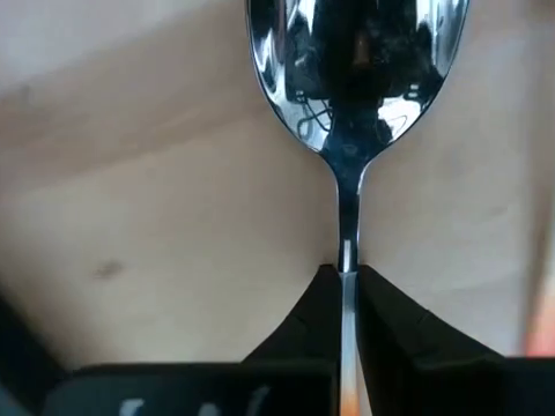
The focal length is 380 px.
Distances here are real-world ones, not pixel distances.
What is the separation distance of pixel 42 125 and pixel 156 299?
6.5 centimetres

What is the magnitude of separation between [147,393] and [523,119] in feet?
0.343

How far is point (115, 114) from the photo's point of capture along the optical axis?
0.338ft

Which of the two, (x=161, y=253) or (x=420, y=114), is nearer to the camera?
(x=420, y=114)

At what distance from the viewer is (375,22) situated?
0.081 m

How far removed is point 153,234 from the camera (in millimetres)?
120

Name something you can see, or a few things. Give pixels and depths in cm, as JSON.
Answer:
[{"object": "metal spoon", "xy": [356, 69], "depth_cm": 8.6}]

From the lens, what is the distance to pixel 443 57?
8.4 cm

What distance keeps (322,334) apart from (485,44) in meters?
0.077

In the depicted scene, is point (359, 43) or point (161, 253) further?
point (161, 253)

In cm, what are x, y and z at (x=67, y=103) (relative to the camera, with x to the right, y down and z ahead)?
(-5.5, -2.7, 10.2)

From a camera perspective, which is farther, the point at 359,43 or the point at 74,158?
the point at 74,158

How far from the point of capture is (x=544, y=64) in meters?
0.087

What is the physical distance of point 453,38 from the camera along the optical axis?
8.2 centimetres

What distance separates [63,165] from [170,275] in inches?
1.81

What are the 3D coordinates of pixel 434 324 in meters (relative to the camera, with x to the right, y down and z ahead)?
(0.029, 0.022, 0.067)

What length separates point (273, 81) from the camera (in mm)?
89

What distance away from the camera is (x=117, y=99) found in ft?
0.331
